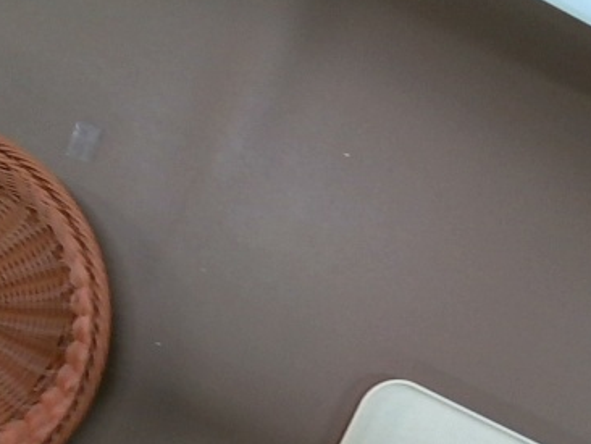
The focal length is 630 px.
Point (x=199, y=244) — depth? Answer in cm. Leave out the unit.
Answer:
52.2
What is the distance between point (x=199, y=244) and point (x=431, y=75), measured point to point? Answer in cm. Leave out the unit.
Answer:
24.5
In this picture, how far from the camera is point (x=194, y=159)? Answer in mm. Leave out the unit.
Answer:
528
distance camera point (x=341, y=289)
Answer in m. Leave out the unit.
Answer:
0.530
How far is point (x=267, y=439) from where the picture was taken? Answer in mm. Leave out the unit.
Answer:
512
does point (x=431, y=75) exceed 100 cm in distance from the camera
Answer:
no
